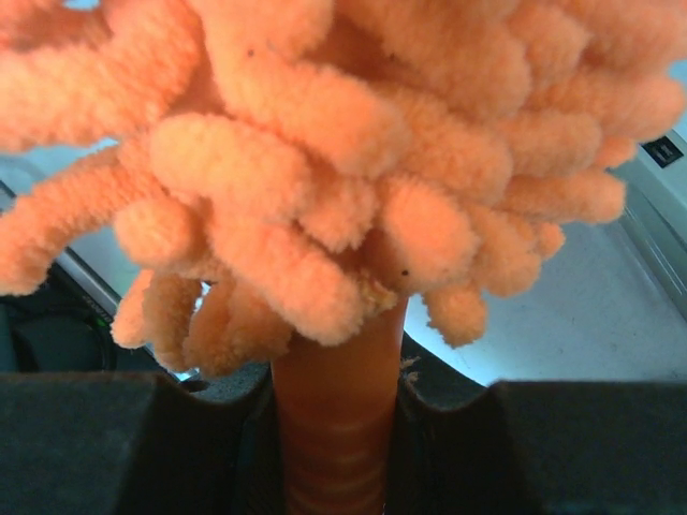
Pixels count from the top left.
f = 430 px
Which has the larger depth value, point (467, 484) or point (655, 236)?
Point (655, 236).
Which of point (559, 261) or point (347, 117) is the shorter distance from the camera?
Point (347, 117) is in front.
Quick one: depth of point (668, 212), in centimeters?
Looks like 22.2 cm.
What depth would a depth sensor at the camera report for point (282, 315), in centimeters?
It's 5.7 cm away.
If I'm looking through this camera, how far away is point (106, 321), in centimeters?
Looks like 27.9 cm.
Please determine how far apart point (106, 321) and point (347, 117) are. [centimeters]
About 28.4 cm apart.
